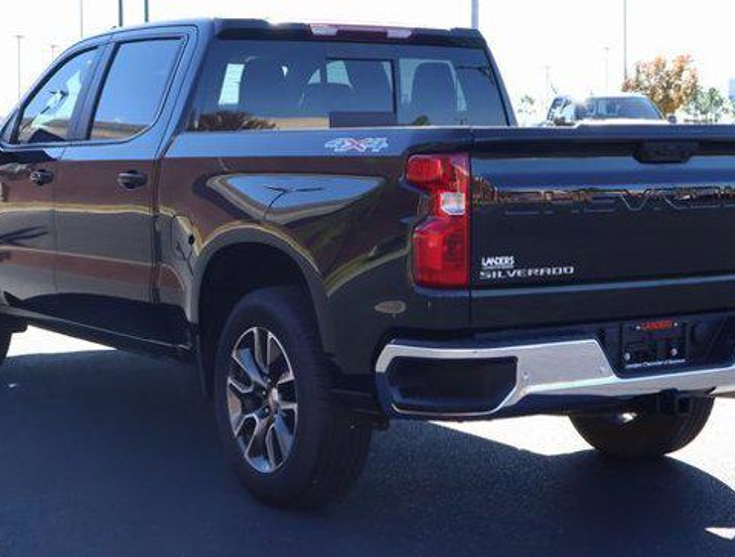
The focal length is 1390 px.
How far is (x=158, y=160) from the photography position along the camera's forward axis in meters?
6.11

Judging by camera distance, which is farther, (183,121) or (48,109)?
(48,109)

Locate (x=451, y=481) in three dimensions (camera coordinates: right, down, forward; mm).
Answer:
(363, 870, 5952)

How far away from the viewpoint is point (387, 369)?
4712mm

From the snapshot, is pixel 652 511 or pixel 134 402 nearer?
pixel 652 511

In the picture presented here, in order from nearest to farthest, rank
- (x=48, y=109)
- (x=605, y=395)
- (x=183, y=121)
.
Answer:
(x=605, y=395), (x=183, y=121), (x=48, y=109)

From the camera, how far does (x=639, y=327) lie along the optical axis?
4.96 m

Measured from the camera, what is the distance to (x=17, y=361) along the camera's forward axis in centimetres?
912

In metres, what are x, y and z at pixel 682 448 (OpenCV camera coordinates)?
(1.46, 0.79, 6.43)

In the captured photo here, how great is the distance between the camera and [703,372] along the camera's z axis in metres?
5.05

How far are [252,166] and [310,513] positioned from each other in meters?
1.38

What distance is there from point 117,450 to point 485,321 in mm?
2546

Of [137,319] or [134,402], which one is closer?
[137,319]

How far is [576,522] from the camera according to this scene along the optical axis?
17.4 ft

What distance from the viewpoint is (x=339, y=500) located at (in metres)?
5.58

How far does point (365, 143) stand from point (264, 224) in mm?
683

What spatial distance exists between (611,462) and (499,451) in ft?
1.75

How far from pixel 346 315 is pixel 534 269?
2.29 ft

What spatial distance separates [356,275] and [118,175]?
195 centimetres

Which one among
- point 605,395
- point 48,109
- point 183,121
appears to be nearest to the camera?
point 605,395

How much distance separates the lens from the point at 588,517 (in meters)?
5.38

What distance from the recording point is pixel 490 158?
15.1 ft

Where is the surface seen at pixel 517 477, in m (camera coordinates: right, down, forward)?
(0.65, 0.86, 6.00)
